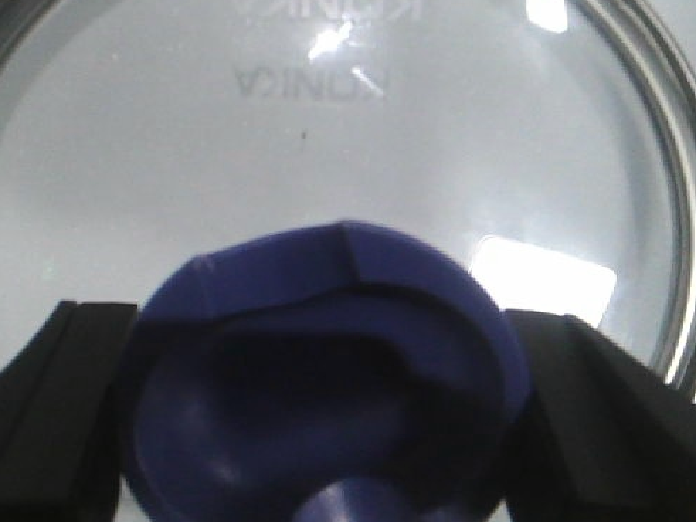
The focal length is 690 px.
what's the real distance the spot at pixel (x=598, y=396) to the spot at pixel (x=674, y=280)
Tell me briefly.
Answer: It comes to 7.8 centimetres.
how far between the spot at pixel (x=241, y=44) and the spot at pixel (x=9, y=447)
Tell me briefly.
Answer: Estimated: 9.2 centimetres.
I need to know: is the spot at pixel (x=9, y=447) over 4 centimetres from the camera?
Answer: yes
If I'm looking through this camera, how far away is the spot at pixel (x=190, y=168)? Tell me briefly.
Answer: 14.9 centimetres.
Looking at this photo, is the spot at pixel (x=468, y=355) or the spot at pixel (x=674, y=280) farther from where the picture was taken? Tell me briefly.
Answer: I'd go with the spot at pixel (x=674, y=280).
